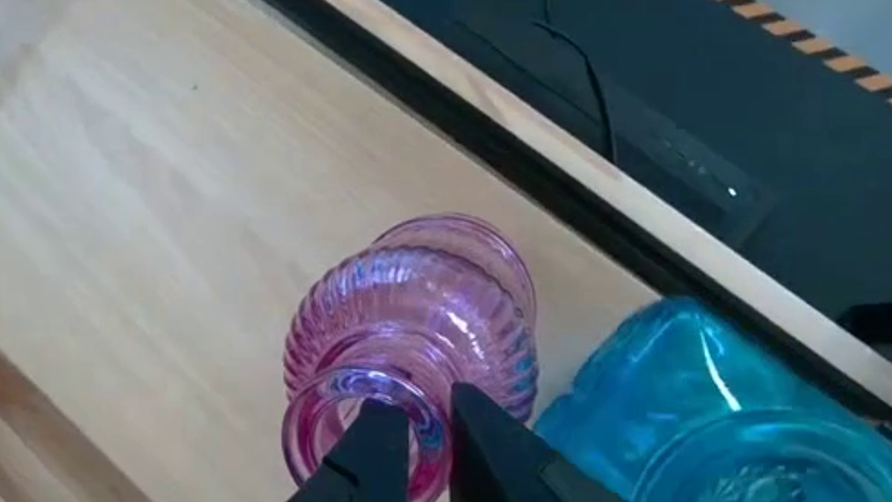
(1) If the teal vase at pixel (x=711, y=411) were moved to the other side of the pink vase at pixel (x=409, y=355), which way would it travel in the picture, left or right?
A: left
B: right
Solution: A
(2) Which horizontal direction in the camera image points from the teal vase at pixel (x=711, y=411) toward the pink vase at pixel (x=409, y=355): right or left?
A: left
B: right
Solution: A
